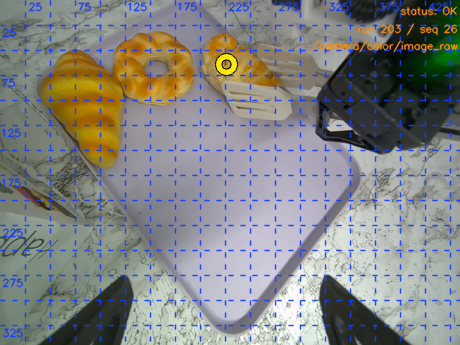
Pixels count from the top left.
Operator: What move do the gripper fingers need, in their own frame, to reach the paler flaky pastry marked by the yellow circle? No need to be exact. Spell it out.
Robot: Right: one centimetre, then up: ten centimetres, then forward: twenty-two centimetres.
